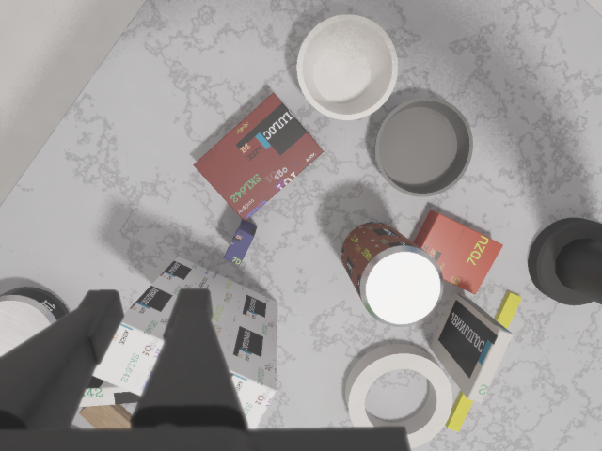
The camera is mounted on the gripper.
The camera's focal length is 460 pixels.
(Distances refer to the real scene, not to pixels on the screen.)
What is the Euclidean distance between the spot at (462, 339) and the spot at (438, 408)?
9.5 centimeters
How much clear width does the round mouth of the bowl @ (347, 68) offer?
7.9 centimeters
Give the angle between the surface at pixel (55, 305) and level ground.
90°
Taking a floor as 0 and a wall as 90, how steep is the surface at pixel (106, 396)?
0°
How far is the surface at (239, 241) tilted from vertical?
90°
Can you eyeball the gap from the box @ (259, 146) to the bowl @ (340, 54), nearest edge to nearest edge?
1.9 centimeters
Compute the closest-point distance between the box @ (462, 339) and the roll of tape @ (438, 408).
0.7 centimeters
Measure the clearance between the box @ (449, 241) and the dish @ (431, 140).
1.8 centimeters
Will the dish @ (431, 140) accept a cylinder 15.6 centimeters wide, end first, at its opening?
No
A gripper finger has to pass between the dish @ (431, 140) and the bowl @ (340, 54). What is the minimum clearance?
1.4 centimeters
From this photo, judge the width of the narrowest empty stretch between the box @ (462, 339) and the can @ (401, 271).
6.5 centimeters
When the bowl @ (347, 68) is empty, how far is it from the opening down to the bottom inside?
3.7 centimeters
